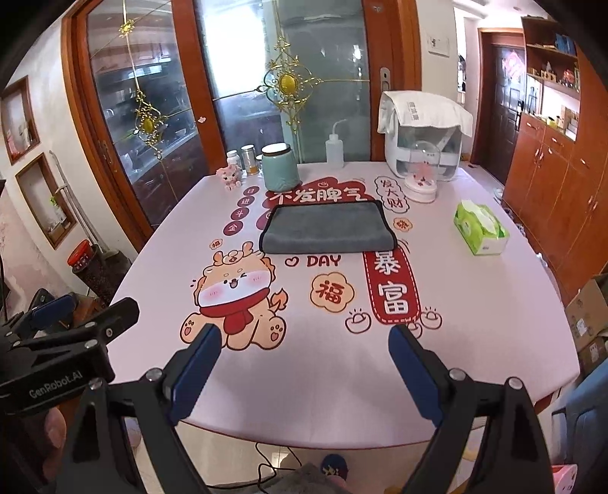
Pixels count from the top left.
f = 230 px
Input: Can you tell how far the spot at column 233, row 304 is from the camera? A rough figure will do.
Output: 43 centimetres
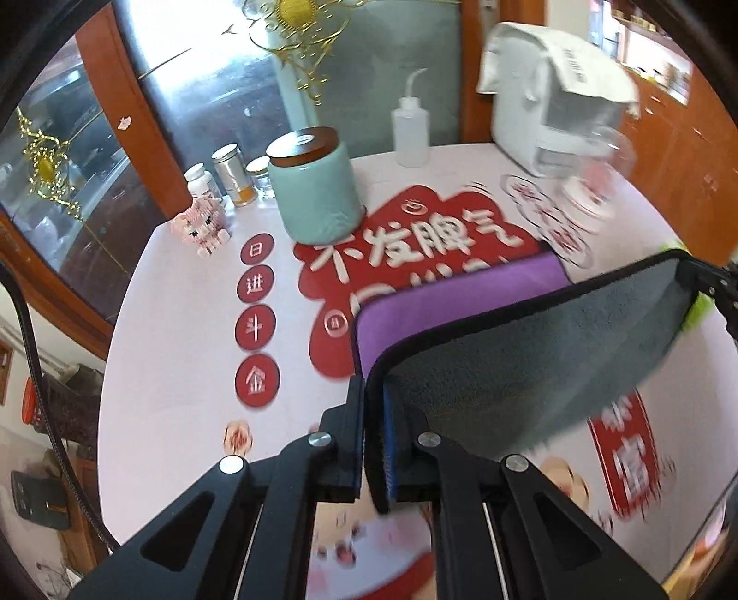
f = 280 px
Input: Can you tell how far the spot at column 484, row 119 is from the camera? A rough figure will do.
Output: 47 centimetres
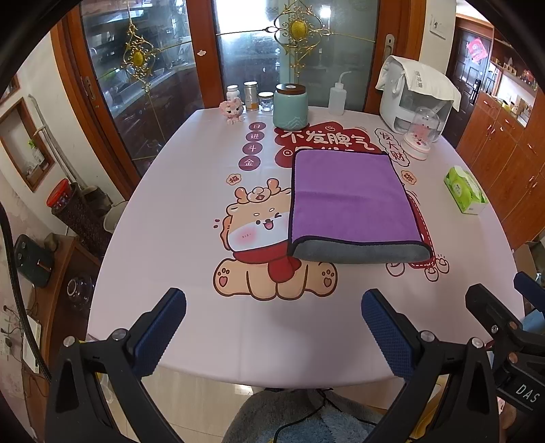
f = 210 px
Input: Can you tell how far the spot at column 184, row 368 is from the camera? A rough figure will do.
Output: 26 centimetres
